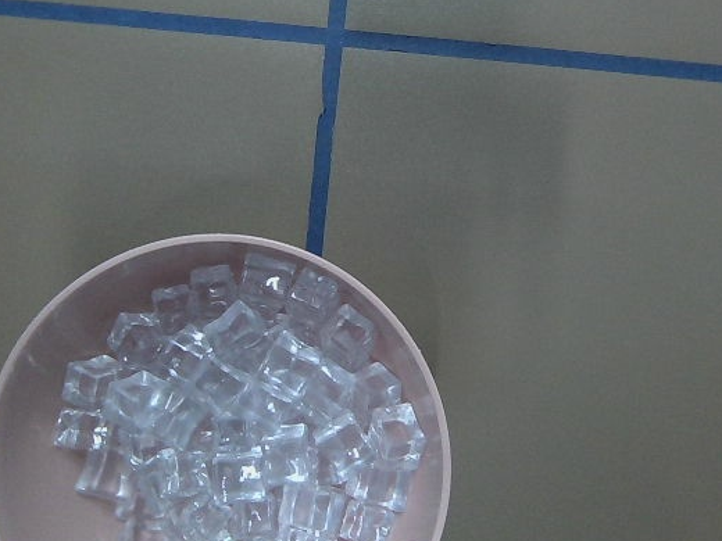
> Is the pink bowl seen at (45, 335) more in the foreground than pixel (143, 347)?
Yes
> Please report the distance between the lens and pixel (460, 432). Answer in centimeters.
37.9cm
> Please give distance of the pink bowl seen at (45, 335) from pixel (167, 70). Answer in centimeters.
17.2cm
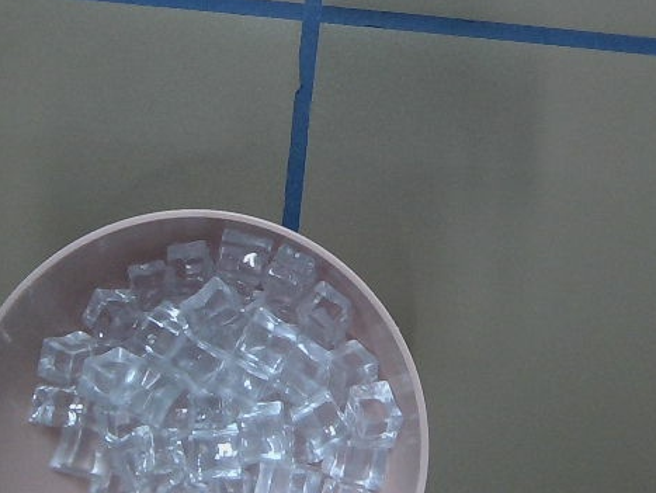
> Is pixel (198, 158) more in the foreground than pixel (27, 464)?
No
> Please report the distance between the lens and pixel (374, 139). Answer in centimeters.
37.8cm
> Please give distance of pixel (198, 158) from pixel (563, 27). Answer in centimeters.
22.8cm
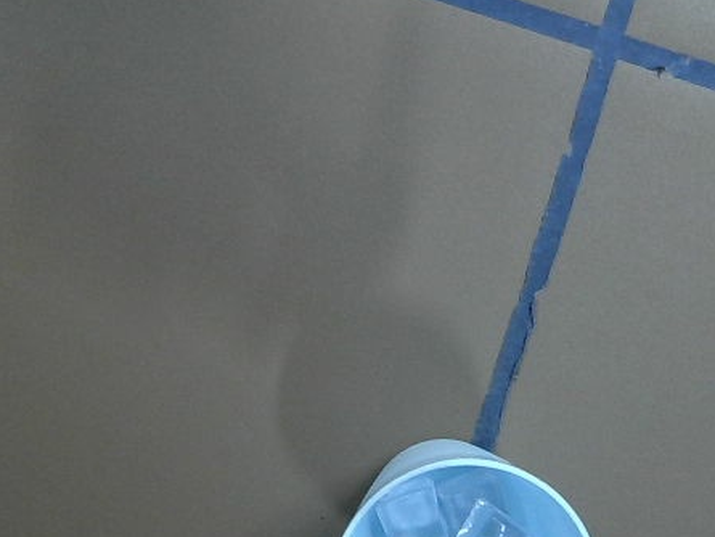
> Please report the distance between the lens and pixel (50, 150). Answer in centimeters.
29.7cm
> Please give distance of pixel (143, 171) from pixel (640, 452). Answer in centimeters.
22.4cm
